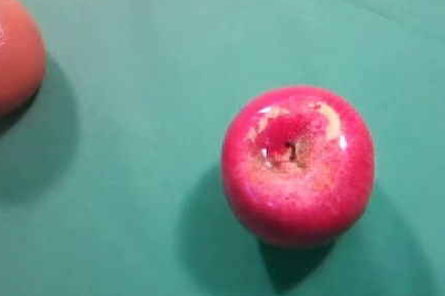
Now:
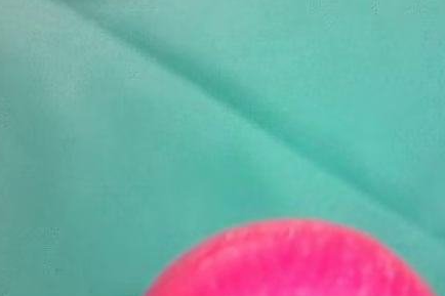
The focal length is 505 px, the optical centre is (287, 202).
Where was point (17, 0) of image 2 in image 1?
out of view
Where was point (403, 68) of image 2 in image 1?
out of view
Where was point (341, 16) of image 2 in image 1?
out of view
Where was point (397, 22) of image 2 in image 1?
out of view
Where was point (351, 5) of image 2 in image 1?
out of view
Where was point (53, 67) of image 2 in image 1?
out of view
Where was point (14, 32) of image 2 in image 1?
out of view
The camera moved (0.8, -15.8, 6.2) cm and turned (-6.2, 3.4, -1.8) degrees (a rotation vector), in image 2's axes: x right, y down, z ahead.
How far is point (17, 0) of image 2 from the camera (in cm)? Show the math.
Same point in image 1: out of view, so can't triangulate
Depth by eye ≈ 23.3 cm
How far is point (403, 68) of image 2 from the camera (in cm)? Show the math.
Same point in image 1: out of view, so can't triangulate
Depth by eye ≈ 23.5 cm
